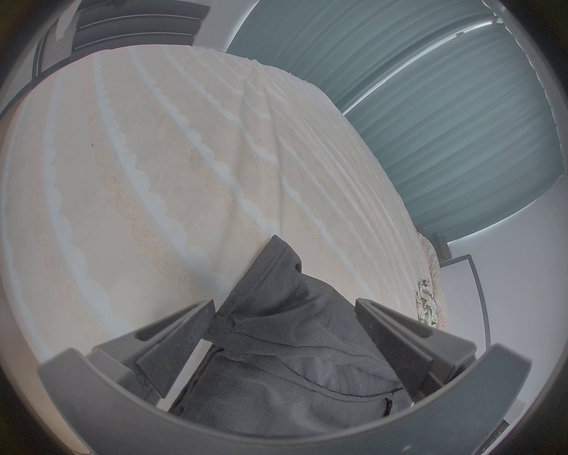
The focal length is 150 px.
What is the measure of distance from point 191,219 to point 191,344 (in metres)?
0.095

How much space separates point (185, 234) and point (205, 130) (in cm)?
13.5

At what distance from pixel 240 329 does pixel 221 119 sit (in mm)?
251

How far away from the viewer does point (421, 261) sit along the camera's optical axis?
30.89 inches

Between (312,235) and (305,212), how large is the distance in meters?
0.033

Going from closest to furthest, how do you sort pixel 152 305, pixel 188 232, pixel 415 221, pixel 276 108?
pixel 152 305 < pixel 188 232 < pixel 276 108 < pixel 415 221

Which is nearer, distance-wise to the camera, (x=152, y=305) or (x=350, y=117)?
(x=152, y=305)

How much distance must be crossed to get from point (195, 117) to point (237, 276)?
8.00 inches

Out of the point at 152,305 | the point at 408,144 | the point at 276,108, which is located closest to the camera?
the point at 152,305

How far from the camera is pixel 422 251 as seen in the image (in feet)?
3.177

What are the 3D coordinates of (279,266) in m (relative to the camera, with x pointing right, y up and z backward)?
(-0.004, -0.036, -0.138)

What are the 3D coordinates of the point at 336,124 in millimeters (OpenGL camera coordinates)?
(238, 465, -594)

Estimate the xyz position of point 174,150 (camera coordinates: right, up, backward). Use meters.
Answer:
(-0.113, 0.079, -0.127)

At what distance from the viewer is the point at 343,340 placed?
0.158 meters

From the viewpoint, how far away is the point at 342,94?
3.352 feet

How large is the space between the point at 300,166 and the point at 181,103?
0.207 meters

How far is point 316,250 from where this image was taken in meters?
0.198

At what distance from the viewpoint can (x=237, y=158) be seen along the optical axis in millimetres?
172

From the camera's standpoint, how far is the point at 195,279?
105 millimetres

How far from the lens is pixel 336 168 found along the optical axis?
1.133 ft

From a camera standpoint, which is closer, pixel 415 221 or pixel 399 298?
pixel 399 298

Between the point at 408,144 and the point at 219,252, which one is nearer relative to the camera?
the point at 219,252

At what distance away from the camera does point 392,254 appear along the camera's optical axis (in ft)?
1.325
